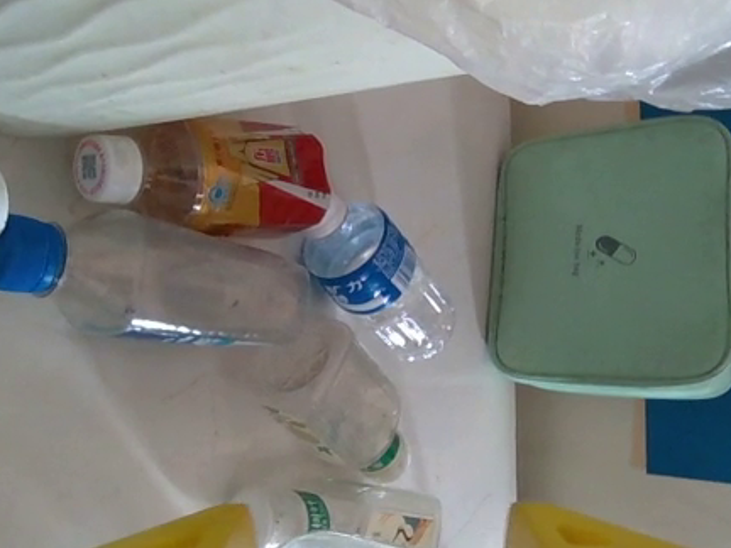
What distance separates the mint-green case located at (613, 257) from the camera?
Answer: The depth is 25 in.
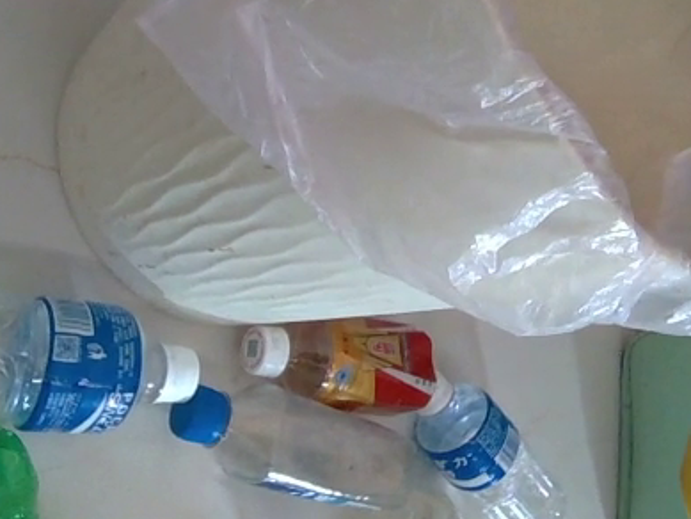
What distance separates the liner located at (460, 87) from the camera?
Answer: The depth is 7 in.
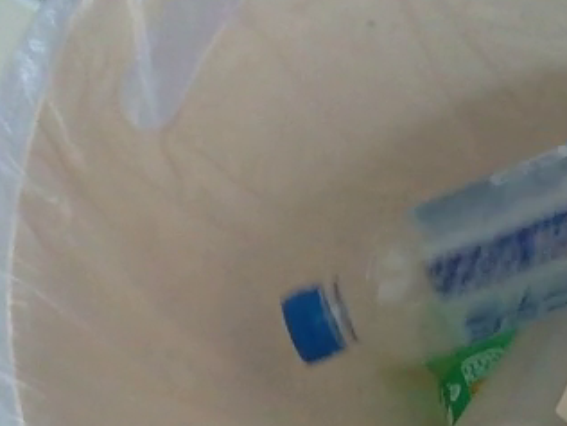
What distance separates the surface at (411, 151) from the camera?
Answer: The depth is 14 in.
